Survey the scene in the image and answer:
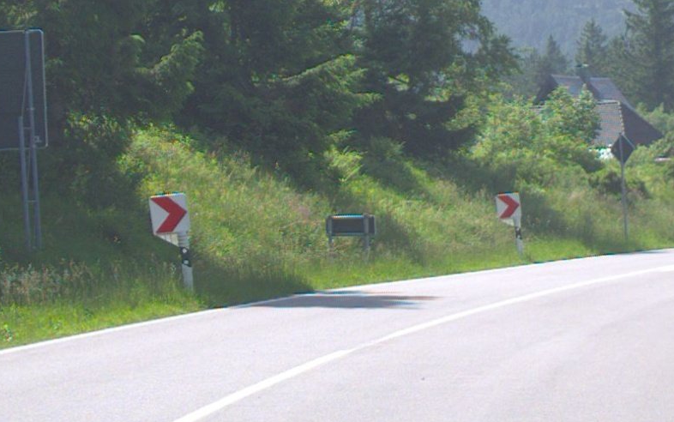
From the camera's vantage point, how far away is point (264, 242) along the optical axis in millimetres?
50451

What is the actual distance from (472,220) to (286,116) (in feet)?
21.7

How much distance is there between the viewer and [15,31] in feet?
152

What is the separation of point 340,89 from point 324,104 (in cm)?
76

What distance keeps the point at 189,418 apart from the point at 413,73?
57.8 metres

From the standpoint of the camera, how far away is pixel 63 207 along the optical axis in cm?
4385

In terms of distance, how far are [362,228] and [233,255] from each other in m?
7.44

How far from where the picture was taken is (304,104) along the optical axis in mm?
60983

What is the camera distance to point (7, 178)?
44.7 meters

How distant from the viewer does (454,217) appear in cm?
6587

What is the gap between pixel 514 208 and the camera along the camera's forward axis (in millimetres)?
69842

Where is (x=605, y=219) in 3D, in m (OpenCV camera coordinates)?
(6.97, 0.22, 76.33)

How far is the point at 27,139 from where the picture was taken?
4043cm

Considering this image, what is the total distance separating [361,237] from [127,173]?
31.2 ft

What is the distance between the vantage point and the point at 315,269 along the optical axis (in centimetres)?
4572

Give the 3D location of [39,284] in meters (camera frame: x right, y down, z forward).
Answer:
(-3.83, 0.94, 37.88)

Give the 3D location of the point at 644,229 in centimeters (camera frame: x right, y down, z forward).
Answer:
(826, 48, 7896)
